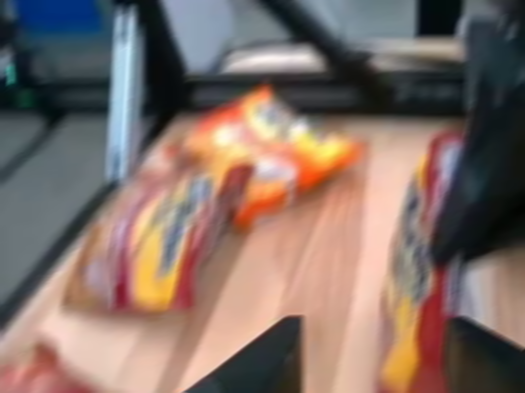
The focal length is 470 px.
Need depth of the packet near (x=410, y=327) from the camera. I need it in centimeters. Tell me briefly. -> From where the picture was taken, the packet near (x=410, y=327) is about 16.8 centimeters away.
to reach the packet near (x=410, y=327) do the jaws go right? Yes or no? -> Yes.
